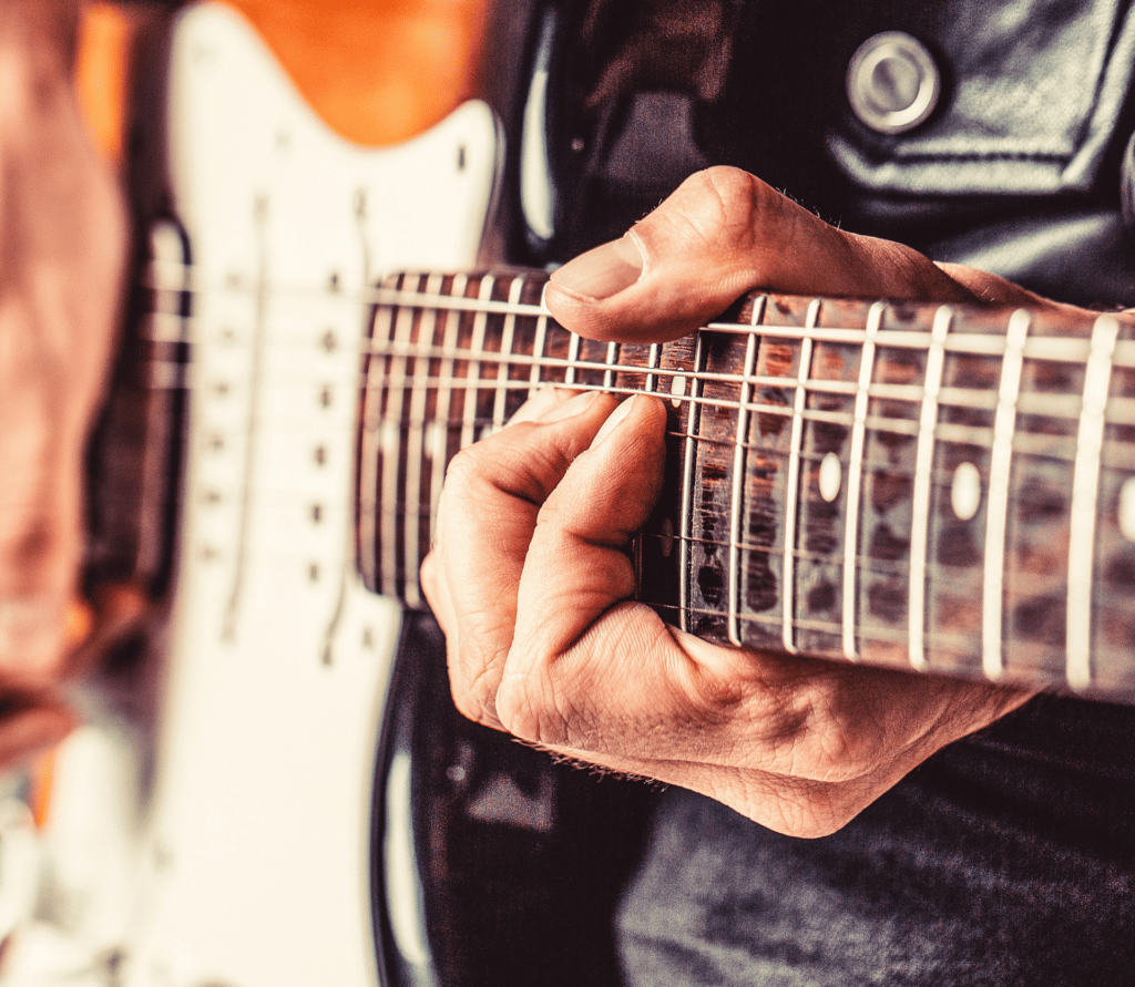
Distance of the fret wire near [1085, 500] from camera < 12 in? yes
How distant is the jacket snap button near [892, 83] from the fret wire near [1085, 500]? about 3.7 in
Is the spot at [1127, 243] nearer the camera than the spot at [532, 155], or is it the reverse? the spot at [1127, 243]
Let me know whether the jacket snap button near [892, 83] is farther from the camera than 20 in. no
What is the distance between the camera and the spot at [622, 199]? about 9.0 in
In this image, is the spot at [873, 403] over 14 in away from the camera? no
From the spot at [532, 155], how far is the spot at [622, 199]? about 1.1 in
